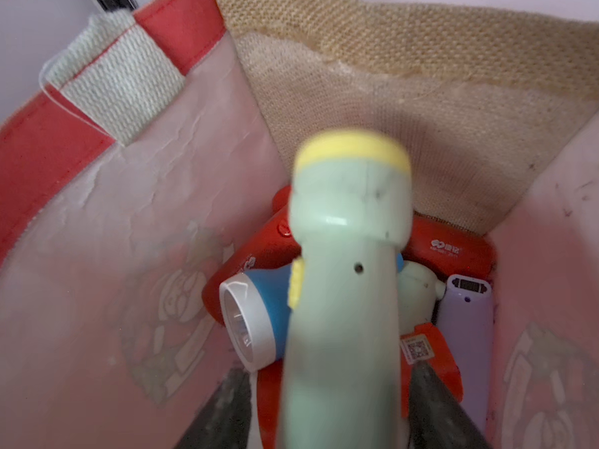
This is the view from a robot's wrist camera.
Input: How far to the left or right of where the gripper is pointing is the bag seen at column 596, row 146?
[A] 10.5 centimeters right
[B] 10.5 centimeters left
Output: [A]
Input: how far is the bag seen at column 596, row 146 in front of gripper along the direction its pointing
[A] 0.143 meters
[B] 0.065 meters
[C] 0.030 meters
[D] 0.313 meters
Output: [B]
